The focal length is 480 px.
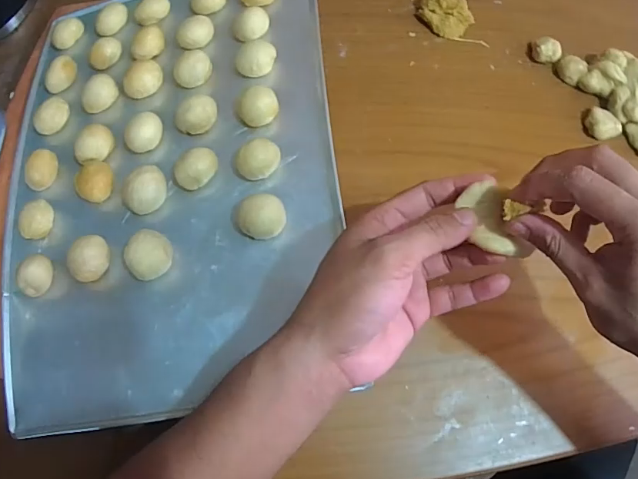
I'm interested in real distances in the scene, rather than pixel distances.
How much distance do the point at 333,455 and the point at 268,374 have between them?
13.2 centimetres

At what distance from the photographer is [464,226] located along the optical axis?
10.64 inches

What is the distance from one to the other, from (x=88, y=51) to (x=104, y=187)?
0.18 m

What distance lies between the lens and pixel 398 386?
0.36 meters

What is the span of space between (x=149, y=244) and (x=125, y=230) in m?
0.06

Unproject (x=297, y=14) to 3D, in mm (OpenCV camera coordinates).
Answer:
(-36, -234, 463)

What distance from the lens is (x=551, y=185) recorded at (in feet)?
0.77

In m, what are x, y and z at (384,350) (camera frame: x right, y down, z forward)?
(0.039, 0.067, 0.282)

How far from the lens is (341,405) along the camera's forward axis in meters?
0.36

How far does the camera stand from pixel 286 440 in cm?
27.2

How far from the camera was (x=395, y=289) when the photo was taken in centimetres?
25.6

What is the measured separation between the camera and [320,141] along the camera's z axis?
0.41 metres

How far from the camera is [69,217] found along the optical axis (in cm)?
38.6

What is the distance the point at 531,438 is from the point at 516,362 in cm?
6.8

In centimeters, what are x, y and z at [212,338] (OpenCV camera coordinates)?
(-8.4, 7.2, 35.2)

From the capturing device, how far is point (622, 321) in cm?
21.7
